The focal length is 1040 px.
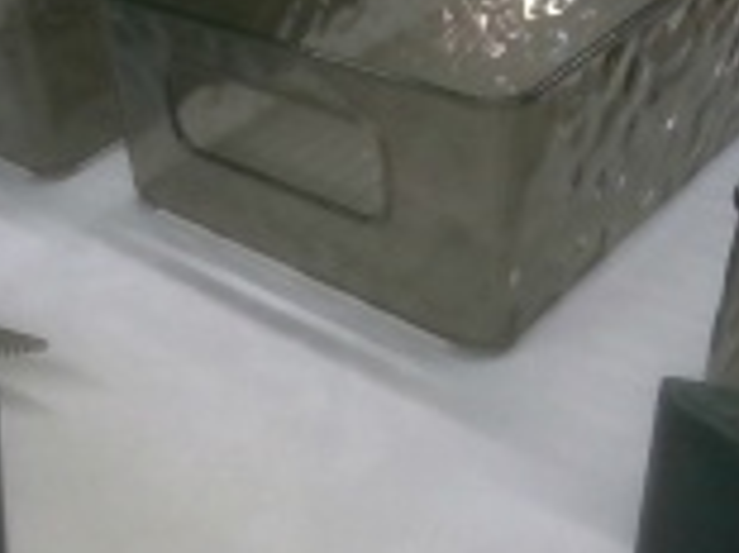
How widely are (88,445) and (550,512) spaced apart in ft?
0.387

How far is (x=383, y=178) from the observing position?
27.7 cm

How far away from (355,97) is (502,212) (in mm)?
47

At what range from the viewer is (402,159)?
0.269 meters

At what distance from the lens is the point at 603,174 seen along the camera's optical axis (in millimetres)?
296

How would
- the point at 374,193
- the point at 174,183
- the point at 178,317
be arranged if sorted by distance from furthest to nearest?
the point at 174,183 > the point at 178,317 > the point at 374,193

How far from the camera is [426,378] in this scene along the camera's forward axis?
284 millimetres

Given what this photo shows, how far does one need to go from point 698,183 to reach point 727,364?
0.145m

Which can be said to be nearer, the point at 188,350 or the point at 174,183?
the point at 188,350

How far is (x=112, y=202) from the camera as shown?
1.184ft

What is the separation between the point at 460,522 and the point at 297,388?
0.062 m

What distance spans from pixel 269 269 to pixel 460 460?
0.321ft

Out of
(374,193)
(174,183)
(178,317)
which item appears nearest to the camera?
(374,193)

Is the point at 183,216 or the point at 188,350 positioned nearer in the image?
the point at 188,350

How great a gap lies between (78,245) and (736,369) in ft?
0.688

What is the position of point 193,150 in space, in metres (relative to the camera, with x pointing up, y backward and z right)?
(0.039, -0.322, -0.055)

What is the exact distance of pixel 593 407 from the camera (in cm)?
27.5

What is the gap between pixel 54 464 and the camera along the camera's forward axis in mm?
259

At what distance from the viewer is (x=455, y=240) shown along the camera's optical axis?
0.897 ft

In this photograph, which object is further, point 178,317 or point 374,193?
point 178,317

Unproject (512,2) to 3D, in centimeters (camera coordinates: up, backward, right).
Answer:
(11.9, -47.9, 6.0)

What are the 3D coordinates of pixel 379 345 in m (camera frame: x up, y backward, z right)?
(-0.020, -0.296, 0.002)

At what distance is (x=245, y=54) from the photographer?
285 mm
